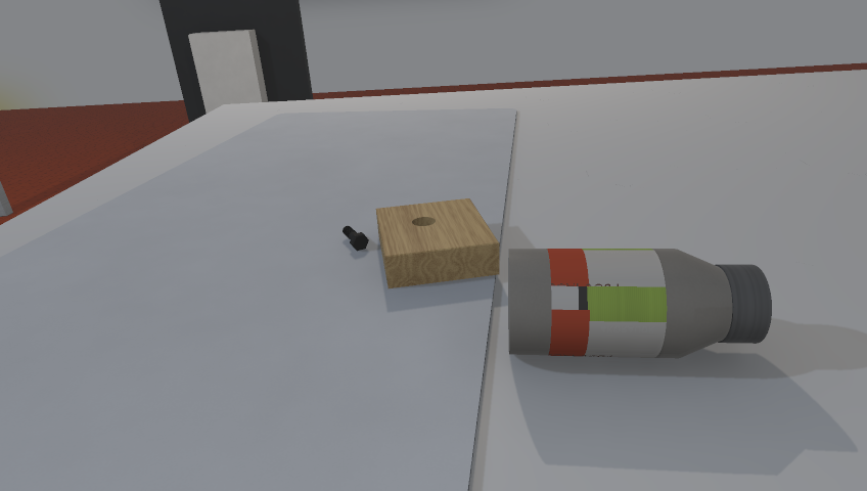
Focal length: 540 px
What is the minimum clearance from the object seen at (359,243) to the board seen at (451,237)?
about 0.6 centimetres

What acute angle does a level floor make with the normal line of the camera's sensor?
about 25°

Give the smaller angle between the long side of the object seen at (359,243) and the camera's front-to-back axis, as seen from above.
about 28°

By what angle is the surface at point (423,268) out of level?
about 90°

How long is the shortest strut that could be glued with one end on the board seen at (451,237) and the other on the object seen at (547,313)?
about 3.5 centimetres

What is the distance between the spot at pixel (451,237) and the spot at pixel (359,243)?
about 6.1 centimetres

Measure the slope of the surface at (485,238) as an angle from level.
about 1°

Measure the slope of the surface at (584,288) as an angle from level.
about 46°

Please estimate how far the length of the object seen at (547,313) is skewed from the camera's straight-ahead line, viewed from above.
about 82°

